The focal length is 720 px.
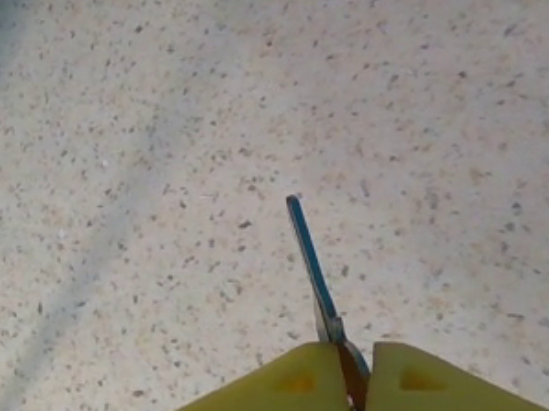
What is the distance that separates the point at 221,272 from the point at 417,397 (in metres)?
0.22

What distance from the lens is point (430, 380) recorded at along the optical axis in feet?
0.27

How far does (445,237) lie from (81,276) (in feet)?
0.58

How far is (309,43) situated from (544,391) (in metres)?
0.15

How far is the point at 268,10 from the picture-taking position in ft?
0.94

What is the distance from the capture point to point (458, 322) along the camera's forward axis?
232 millimetres

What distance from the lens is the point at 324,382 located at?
0.08 m

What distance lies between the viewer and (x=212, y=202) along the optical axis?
0.972ft

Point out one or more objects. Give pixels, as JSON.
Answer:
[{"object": "key", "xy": [316, 277]}]

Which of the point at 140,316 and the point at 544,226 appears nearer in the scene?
the point at 544,226

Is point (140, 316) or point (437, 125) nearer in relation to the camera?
point (437, 125)

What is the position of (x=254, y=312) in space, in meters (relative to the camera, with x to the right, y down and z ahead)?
(-0.007, 0.040, 0.280)

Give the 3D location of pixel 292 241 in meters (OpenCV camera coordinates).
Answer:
(0.007, 0.013, 0.271)

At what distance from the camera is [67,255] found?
346 mm

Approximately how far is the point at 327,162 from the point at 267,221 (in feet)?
0.11

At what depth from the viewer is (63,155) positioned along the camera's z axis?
35.3cm

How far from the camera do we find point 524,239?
0.22m

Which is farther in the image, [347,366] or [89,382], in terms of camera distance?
[89,382]
